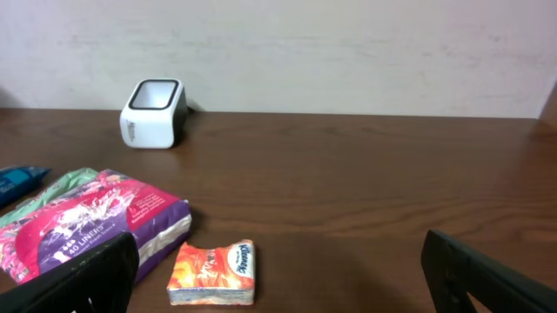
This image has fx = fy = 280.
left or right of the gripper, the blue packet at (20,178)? Left.
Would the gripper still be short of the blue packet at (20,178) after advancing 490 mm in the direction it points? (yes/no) no
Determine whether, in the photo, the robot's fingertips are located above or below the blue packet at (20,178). Below.
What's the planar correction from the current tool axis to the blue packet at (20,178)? Left: 323 mm; down: 102 mm.
